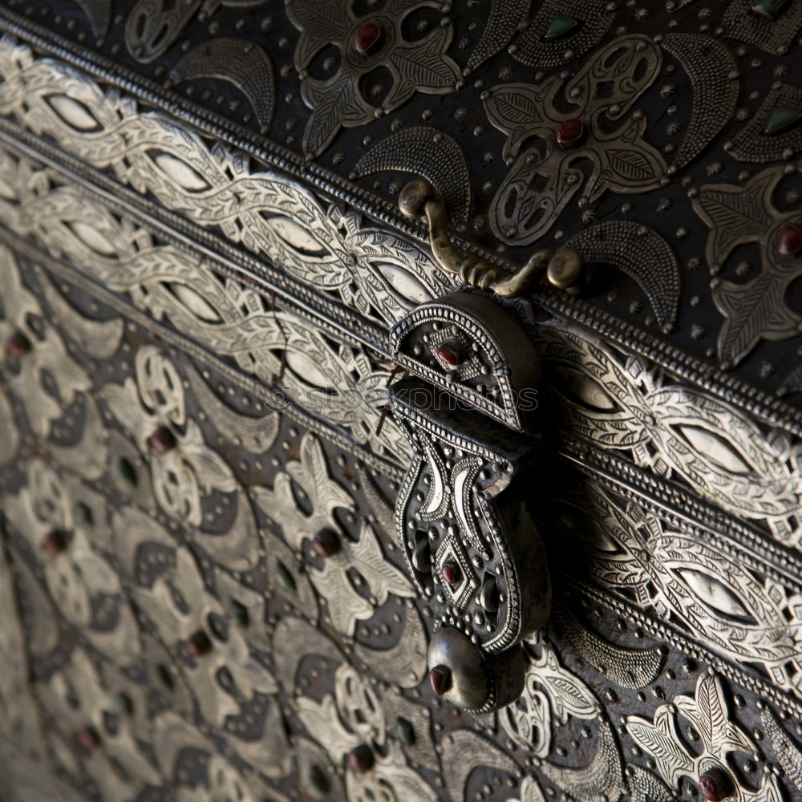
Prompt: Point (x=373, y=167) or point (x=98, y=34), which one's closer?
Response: point (x=373, y=167)

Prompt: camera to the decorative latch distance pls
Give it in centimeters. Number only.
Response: 39.1

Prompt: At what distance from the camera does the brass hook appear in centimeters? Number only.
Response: 37.5

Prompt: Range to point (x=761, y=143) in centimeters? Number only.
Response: 35.9

